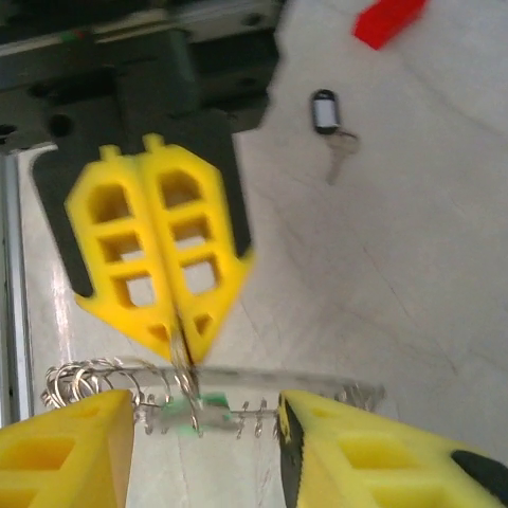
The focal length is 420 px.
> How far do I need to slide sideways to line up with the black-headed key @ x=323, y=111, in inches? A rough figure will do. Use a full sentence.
For the fingers to line up with the black-headed key @ x=323, y=111, the hand should shift 4 inches to the right.
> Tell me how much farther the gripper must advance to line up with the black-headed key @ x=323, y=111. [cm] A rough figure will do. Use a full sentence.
The approach depth from the fingertips to the black-headed key @ x=323, y=111 is about 30 centimeters.
